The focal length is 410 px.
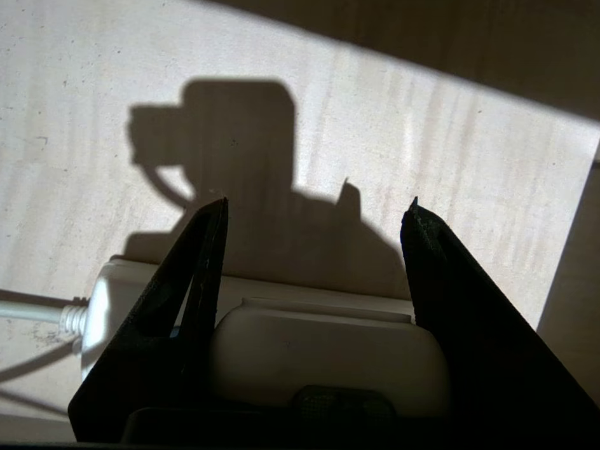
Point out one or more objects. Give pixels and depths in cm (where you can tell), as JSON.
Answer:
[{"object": "strip", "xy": [140, 282]}, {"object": "white cap", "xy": [318, 358], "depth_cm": 7.4}]

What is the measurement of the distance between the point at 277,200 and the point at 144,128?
63 millimetres

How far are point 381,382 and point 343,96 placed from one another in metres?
0.136

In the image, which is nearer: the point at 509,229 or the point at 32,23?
the point at 32,23

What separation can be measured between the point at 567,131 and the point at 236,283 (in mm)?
171

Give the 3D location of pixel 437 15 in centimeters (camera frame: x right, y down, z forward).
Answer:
(5.9, -9.0, 18.1)

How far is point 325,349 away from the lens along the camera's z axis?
0.247ft

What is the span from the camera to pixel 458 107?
0.190 m

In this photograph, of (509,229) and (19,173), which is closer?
(19,173)

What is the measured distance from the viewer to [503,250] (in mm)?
204

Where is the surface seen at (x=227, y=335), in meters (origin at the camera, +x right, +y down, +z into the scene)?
(-0.014, 0.021, 0.078)

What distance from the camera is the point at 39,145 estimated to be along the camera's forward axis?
0.161 metres

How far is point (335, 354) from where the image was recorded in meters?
0.075

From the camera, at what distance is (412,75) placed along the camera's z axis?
184mm

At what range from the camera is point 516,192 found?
20.1 cm

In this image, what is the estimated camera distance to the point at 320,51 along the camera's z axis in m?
0.175

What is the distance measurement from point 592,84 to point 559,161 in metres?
0.038
